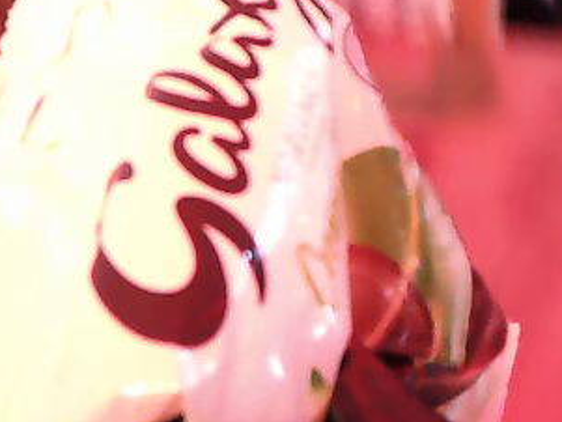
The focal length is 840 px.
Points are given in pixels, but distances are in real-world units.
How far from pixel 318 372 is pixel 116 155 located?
40 millimetres

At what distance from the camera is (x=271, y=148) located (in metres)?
0.117

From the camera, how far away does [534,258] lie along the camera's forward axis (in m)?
0.491

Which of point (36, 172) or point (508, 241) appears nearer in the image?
point (36, 172)

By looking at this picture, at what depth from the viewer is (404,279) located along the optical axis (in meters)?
0.136

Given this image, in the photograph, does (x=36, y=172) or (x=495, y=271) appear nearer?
(x=36, y=172)

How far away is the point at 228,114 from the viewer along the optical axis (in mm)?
118

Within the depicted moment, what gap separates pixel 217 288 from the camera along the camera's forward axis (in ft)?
0.349

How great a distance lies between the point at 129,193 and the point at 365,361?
0.124 ft

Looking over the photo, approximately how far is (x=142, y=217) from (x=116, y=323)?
15 mm

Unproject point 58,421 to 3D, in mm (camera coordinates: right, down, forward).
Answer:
(-26, 24, 98)

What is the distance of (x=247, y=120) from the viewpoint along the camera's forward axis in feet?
0.388

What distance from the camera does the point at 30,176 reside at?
11.3cm

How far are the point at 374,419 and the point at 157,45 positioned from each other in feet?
0.203

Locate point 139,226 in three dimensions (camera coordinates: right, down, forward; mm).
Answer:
(-18, 2, 109)

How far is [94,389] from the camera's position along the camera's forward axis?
0.100 m

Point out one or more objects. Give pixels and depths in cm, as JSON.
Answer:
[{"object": "cream Galaxy bag", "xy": [131, 234], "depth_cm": 10.9}]
